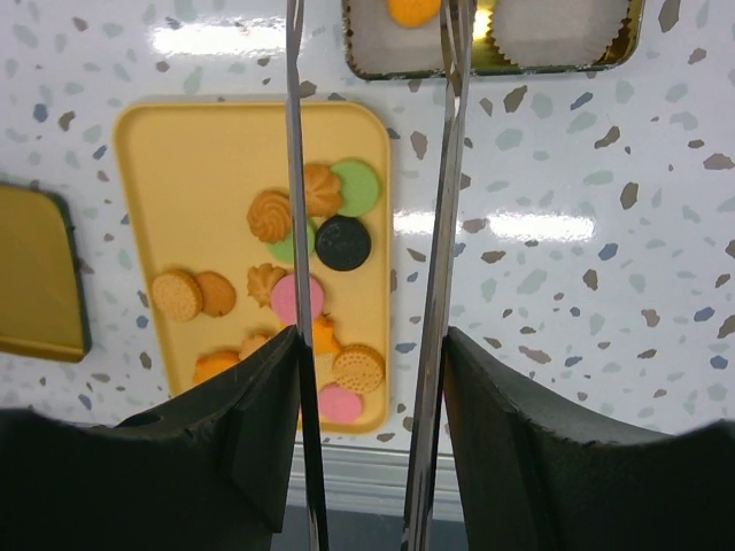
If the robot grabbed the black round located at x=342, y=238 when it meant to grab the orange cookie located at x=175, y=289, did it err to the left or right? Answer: right
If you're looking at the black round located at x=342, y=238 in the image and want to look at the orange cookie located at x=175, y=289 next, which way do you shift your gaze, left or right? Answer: left
